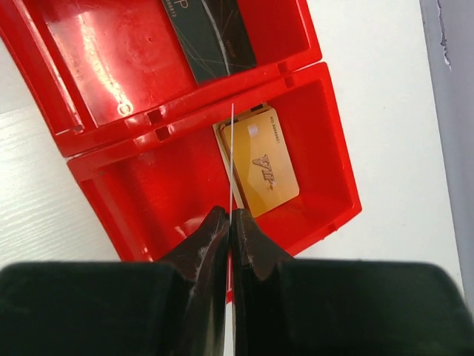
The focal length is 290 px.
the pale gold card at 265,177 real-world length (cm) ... 8.6
